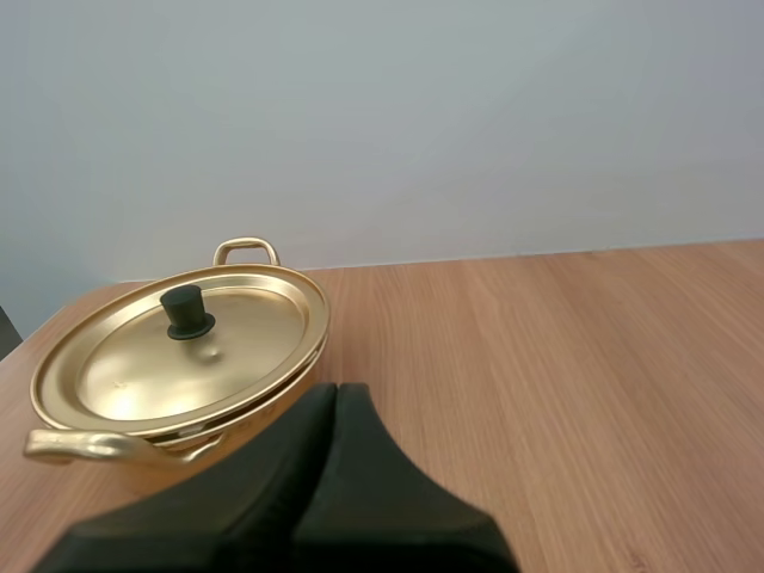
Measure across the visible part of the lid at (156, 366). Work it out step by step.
Real size ≈ 16.7 cm
Edge pixels: (48, 423), (315, 283)
Size in the image = sqrt((315 - 48)^2 + (423 - 283)^2) = 301 px
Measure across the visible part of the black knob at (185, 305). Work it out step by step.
Real size ≈ 3.0 cm
Edge pixels: (181, 287), (193, 337)
Size in the image = sqrt((193 - 181)^2 + (337 - 287)^2) = 51 px
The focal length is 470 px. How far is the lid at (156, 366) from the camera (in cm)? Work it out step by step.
Depth = focal length * real size / size in the image = 470 * 16.7 / 301 = 26.1 cm
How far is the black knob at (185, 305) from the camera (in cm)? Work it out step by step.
Depth = focal length * real size / size in the image = 470 * 3.0 / 51 = 27.6 cm
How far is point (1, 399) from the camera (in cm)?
35.4
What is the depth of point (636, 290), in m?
0.421
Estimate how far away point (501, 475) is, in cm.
26.3
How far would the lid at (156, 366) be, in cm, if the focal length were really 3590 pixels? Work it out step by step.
Depth = focal length * real size / size in the image = 3590 * 16.7 / 301 = 199.2 cm
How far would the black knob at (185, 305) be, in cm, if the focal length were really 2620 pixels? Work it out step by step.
Depth = focal length * real size / size in the image = 2620 * 3.0 / 51 = 154.1 cm
